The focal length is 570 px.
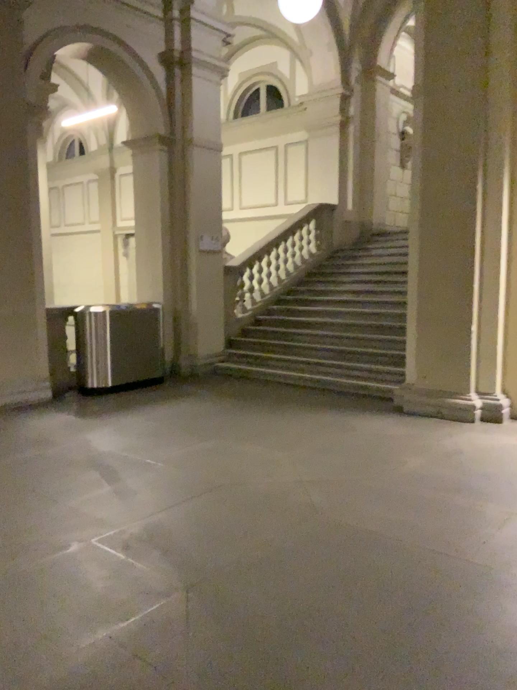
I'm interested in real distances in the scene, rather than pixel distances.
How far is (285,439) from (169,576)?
87.1 inches

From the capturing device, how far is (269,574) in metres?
2.62

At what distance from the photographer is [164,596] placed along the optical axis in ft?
8.05

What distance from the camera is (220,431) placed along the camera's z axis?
16.2ft

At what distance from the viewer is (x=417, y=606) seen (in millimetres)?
2367

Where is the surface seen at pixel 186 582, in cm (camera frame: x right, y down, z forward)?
(-32, 109, 256)

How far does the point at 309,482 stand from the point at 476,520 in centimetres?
106

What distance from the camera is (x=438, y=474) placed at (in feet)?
12.8

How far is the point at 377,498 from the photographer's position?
11.5ft

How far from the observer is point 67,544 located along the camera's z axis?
2.92 meters

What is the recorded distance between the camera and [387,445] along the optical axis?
15.0 feet

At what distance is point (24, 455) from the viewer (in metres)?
4.34

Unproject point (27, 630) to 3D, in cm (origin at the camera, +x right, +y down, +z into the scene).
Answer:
(-89, 113, 222)

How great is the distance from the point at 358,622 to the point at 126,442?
2.81 meters

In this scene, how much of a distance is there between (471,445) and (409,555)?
1976mm

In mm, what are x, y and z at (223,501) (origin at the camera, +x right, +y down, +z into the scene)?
(-205, 989, 3469)

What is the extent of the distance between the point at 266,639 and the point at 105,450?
2.60m
